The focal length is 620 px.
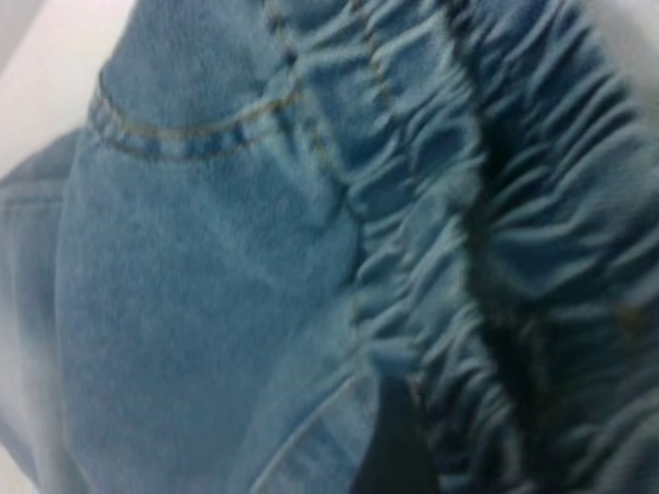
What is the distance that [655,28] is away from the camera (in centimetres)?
11.9
